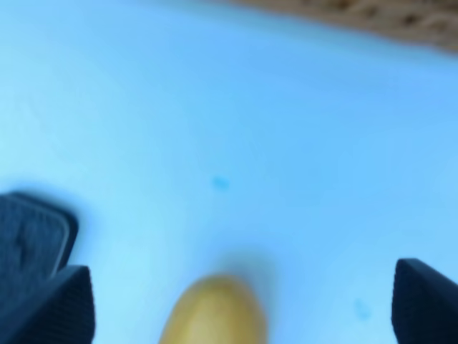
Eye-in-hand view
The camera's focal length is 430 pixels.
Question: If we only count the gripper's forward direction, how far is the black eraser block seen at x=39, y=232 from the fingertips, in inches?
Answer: ~4.8 inches

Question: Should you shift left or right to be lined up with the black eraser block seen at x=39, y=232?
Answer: left

